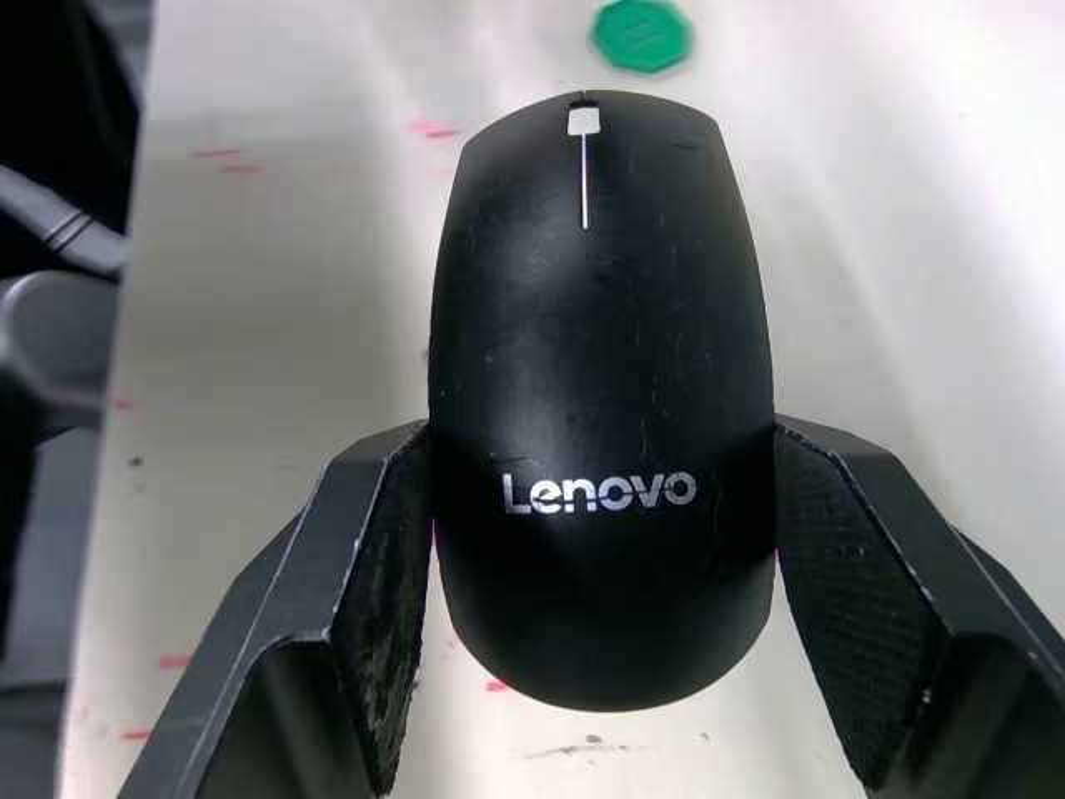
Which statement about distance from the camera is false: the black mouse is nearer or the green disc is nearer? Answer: the green disc is nearer
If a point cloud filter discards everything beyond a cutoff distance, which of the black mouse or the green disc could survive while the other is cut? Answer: the black mouse
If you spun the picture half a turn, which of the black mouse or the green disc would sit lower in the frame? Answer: the green disc
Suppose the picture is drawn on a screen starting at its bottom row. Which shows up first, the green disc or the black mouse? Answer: the black mouse
